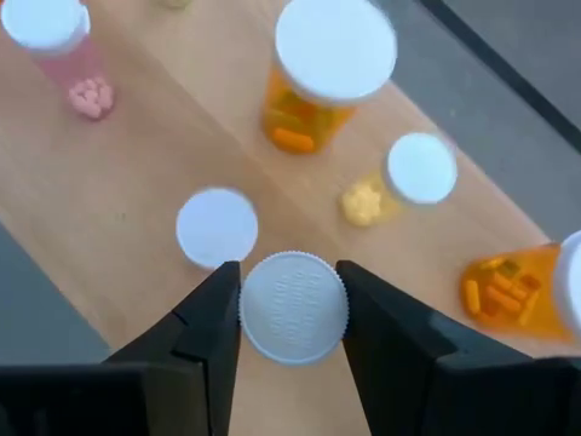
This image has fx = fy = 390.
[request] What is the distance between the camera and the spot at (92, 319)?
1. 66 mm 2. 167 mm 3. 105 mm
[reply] 2. 167 mm
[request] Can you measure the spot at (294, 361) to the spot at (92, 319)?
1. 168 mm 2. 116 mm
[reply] 2. 116 mm
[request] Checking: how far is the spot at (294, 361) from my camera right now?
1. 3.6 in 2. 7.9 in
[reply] 1. 3.6 in
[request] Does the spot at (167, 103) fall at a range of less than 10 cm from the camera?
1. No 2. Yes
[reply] 1. No
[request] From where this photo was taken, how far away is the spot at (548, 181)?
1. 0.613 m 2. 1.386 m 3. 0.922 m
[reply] 2. 1.386 m
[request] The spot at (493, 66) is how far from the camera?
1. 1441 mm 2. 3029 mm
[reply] 1. 1441 mm
